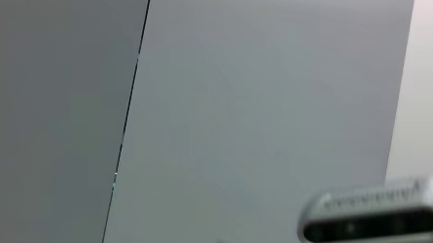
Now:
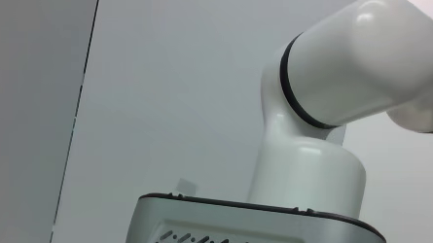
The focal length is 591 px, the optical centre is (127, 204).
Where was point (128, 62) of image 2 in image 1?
[164, 129]
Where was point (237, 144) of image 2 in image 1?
[273, 205]
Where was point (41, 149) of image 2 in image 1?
[81, 213]
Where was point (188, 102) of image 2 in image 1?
[223, 165]
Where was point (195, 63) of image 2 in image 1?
[228, 128]
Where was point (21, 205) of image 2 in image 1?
out of view
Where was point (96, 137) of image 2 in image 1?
[134, 200]
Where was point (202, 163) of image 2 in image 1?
[239, 225]
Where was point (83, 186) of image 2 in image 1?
out of view
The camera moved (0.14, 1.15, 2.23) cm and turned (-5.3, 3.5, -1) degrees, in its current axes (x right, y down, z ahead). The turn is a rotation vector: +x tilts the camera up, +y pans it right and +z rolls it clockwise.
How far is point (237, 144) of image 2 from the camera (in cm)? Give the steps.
In image 1: (273, 205)
Lens distortion: small
Without the rotation = (273, 205) rotated by (5.3, -3.5, 1) degrees = (236, 153)
Shift in y = 153 - 144 = 9 px, too small to triangulate
Depth ≈ 87.7 cm
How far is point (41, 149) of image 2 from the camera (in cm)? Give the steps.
In image 1: (81, 213)
Lens distortion: small
Without the rotation = (81, 213) rotated by (5.3, -3.5, 1) degrees = (45, 157)
Shift in y = 157 - 149 = 8 px, too small to triangulate
Depth ≈ 87.1 cm
